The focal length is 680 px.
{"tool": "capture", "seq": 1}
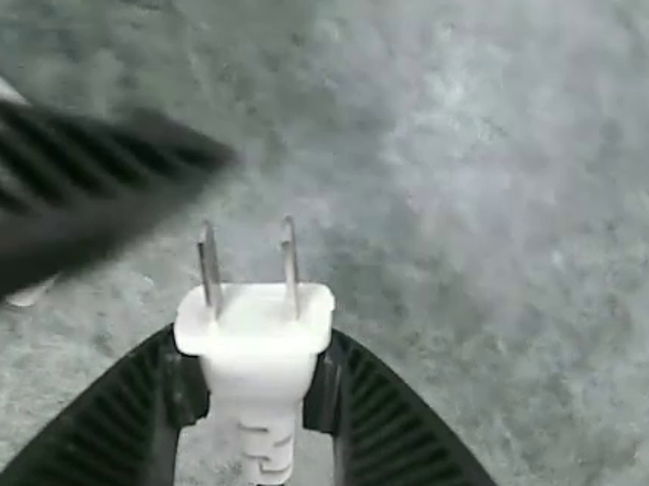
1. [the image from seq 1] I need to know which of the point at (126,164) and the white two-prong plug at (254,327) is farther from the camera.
white two-prong plug at (254,327)
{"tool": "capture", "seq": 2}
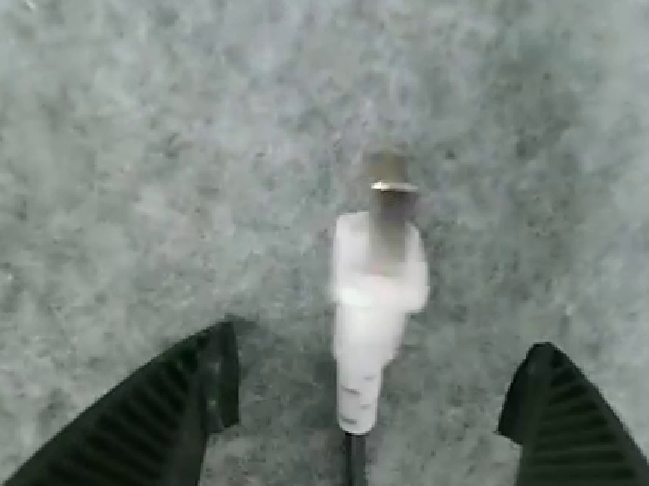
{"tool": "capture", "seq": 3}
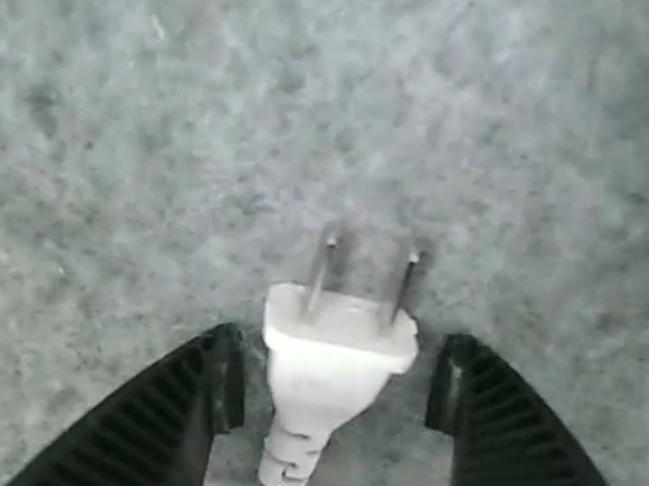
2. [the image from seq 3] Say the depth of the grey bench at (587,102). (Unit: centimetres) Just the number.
9.9
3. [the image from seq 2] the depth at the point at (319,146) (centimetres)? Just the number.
11.7
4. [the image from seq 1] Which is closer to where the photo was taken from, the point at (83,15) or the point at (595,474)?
point at (83,15)
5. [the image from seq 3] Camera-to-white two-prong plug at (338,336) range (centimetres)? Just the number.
10.8
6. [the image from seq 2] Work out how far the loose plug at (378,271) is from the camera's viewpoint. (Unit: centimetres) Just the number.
10.3
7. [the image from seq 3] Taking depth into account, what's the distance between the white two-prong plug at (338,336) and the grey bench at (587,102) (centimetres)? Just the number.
5.0
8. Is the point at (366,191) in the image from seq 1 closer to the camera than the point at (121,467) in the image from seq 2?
nope
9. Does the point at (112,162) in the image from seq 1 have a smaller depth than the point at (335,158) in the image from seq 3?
yep
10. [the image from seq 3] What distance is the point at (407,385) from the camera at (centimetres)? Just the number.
12.2
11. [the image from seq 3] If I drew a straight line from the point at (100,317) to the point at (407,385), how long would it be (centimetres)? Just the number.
5.5
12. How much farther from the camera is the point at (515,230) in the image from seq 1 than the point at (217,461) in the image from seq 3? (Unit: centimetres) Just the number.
5.4
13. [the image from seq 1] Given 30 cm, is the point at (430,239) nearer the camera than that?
yep
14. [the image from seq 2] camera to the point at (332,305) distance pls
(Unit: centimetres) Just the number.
12.7
